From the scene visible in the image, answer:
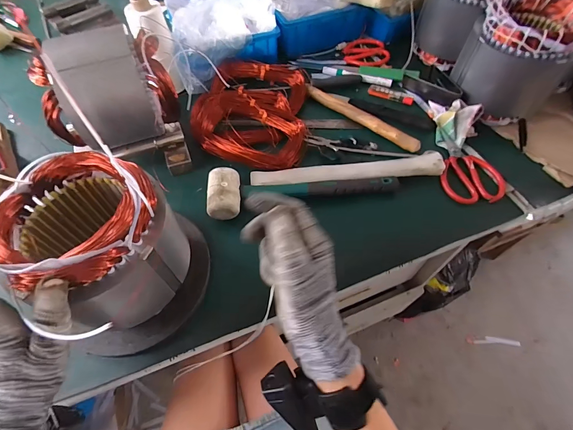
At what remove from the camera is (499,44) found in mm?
465

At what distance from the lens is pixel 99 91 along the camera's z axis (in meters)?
0.382

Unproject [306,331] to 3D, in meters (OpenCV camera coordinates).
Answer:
(0.016, 0.095, 0.263)

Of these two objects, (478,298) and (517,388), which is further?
(478,298)

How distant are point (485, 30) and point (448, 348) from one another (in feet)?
3.126

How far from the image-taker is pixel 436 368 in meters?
1.065

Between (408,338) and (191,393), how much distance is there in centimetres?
79.9

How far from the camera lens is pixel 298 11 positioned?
64.5 cm

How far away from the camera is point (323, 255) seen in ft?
0.907

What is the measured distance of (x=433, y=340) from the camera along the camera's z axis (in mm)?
1076

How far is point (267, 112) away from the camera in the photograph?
540 mm

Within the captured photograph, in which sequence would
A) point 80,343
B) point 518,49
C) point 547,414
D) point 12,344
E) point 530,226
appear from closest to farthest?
point 12,344 → point 80,343 → point 518,49 → point 530,226 → point 547,414

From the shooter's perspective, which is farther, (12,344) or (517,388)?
(517,388)

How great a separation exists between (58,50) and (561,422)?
1485 mm

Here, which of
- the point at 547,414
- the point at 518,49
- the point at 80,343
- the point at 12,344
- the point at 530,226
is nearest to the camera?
the point at 12,344

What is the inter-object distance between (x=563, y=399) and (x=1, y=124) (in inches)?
61.73

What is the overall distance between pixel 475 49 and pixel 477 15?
3.29 inches

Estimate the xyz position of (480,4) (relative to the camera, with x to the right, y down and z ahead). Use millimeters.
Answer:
(323, -353, 515)

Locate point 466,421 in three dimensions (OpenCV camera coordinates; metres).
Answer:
(0.554, 0.633, 1.021)

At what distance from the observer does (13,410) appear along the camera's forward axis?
9.38 inches

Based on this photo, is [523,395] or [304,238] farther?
[523,395]

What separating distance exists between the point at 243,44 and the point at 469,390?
3.887 feet

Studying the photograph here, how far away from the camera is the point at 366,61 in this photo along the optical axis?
2.170 feet
